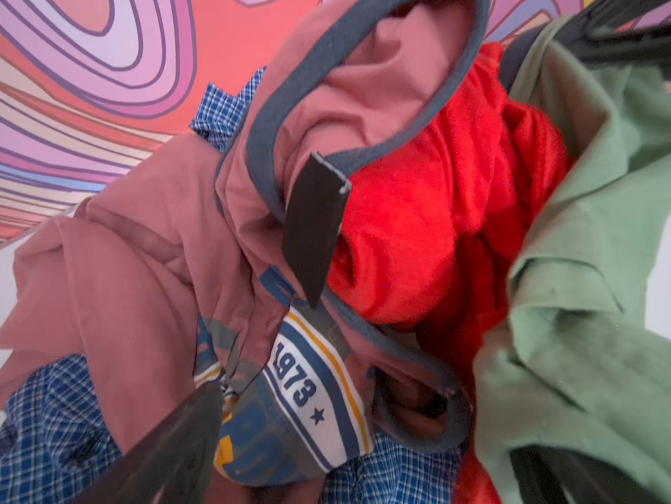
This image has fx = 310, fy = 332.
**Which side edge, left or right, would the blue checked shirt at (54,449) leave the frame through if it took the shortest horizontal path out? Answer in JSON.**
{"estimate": "left"}

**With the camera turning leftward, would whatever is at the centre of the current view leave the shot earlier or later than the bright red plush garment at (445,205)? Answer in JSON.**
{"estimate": "later"}

